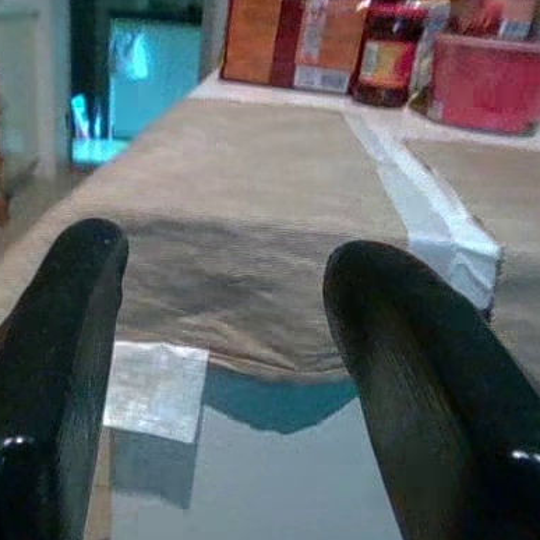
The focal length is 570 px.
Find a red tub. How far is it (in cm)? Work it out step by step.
Pixel: (496, 78)
Edges: (498, 132), (505, 41)
Span in the image = √((505 − 498)² + (132 − 41)²) = 91 px
Actual span ≈ 8.3 cm
Distance from the camera = focal length × actual span / span in the image = 570 × 8.3 / 91 = 52.0 cm
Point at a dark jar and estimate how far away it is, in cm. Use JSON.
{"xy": [385, 50], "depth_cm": 60.7}
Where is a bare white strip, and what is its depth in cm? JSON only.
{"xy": [419, 198], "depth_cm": 33.9}
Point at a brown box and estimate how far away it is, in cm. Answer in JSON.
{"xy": [293, 31], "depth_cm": 66.4}
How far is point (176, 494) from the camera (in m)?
0.41
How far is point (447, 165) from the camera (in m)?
0.41
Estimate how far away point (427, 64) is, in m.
0.64
